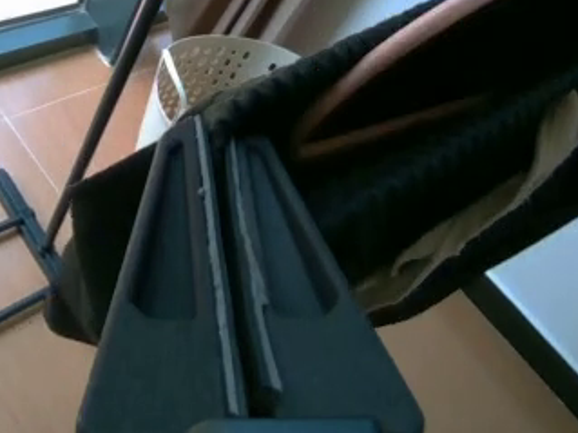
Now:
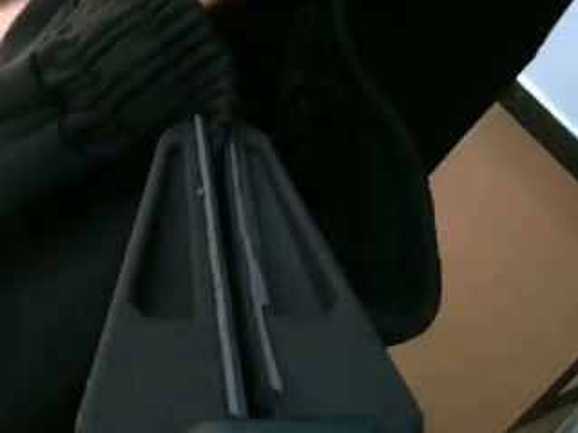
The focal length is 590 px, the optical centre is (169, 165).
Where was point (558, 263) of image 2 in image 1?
[481, 402]
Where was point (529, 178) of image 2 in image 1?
[449, 316]
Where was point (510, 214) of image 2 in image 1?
[435, 349]
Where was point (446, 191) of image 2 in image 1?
hidden
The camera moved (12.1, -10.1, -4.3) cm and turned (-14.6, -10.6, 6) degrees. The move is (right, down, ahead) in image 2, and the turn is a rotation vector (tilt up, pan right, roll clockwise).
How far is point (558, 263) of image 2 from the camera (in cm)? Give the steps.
In image 1: (481, 402)
Lens distortion: too large to triangulate
Depth by eye ≈ 132.2 cm
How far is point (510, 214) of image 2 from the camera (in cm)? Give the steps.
In image 1: (435, 349)
Lens distortion: small
With the camera's turn undone = (435, 349) rotated by (14.6, 10.6, -6) degrees = (577, 168)
Disparity in x = 577 - 510 = 67 px
Pixels from centre = 577 - 169 = 408 px
Depth = (focal length × move right - pixels from centre × move ahead) / disparity = (590 × 12.1 - 408 × (-4.3)) / 67 = (7139 - (-1754.4)) / 67 = 8893.4 / 67 = 132.7 cm
